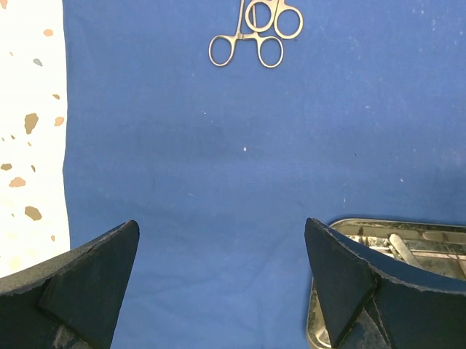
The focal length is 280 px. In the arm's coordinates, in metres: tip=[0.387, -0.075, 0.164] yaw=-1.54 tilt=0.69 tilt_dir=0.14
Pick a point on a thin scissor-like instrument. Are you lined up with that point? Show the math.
Thin scissor-like instrument: pixel (231, 39)
Where the gripper would land if lowered straight down: (240, 178)
Error right in the image ≈ -0.010 m
Error up in the image ≈ 0.133 m
Image right, in the arm's axes = (cos(yaw), sin(yaw)) = (cos(-1.54), sin(-1.54)) = (0.031, -1.000)
Image up, in the arm's axes = (-sin(yaw), cos(yaw)) = (1.000, 0.031)
Move = error right * image right + error up * image up = -0.010 * (0.031, -1.000) + 0.133 * (1.000, 0.031) = (0.133, 0.014) m
New position = tip + move = (0.387, -0.075) + (0.133, 0.014) = (0.520, -0.061) m
Distance to move = sqrt(0.133^2 + 0.014^2) = 0.134 m
Lined up (within 0.02 m)? 0.134 >= 0.02, so no
